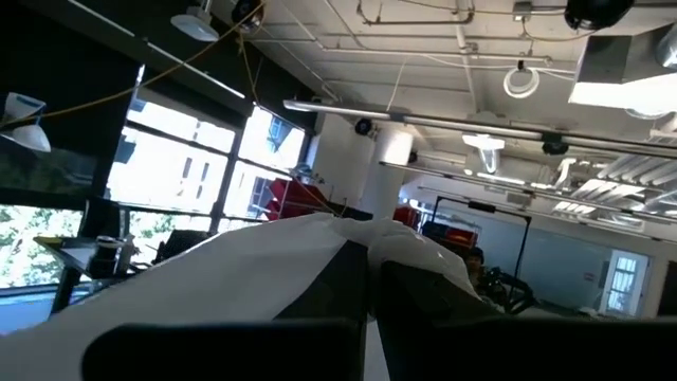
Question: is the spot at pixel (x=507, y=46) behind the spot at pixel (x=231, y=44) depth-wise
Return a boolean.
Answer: False

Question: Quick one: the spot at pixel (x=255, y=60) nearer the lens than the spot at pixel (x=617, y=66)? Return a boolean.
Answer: False

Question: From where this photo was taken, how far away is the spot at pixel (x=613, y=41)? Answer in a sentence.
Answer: The spot at pixel (x=613, y=41) sits 2.1m from the camera.

